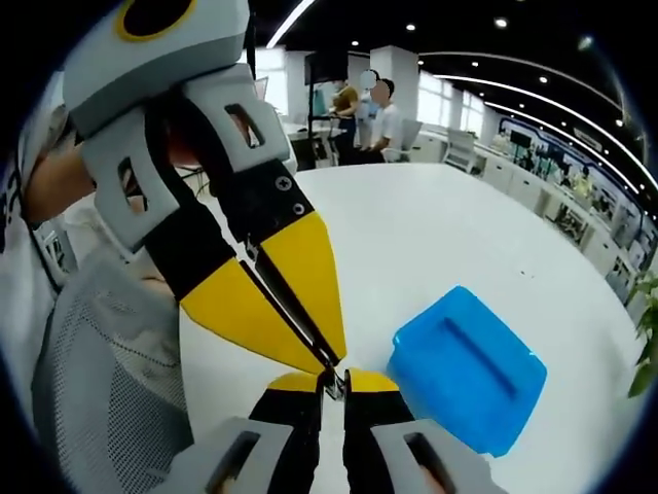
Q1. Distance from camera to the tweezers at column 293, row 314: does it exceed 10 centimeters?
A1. No.

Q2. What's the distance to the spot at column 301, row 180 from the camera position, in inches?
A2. The camera is 24.8 inches from the spot at column 301, row 180.

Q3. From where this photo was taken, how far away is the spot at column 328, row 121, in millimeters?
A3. The depth is 1831 millimeters.

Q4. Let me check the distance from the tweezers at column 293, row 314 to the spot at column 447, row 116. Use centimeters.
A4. Close to 546.8 centimeters.

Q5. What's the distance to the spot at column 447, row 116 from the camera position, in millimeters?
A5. About 3581 millimeters.

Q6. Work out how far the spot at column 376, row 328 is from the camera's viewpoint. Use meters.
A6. The camera is 0.250 meters from the spot at column 376, row 328.

